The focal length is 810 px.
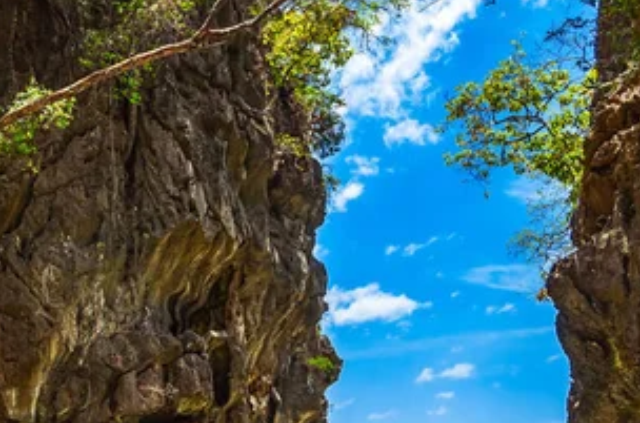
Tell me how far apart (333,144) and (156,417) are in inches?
494

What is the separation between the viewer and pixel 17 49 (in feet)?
57.8

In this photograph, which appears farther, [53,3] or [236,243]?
[236,243]

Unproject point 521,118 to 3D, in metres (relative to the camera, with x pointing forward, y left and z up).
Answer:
(15.65, -3.57, 1.65)

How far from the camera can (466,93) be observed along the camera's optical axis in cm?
1526

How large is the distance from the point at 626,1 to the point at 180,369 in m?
13.9

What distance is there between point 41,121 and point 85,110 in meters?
7.40

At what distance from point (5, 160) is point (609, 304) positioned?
11997 mm

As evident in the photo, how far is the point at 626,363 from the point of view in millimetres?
12219

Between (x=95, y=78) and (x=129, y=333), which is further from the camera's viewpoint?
(x=129, y=333)

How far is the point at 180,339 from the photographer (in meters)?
20.7

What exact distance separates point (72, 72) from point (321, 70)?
767cm

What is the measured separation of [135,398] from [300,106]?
37.9 ft

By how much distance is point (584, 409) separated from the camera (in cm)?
1409

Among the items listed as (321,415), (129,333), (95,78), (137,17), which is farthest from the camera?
(321,415)

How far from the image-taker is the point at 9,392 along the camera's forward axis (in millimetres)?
16818

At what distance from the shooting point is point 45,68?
17.9 m

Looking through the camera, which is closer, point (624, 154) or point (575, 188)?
point (624, 154)

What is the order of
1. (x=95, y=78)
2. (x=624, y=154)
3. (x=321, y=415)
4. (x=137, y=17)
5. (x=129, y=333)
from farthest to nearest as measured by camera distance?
(x=321, y=415) → (x=129, y=333) → (x=137, y=17) → (x=624, y=154) → (x=95, y=78)

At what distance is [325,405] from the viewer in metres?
30.6

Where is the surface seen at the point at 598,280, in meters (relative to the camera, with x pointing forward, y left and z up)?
(12.18, -3.87, -1.01)

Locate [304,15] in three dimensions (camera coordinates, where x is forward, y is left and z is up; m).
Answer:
(18.39, 0.40, 4.28)

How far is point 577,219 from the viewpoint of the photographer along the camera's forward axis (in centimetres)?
1373
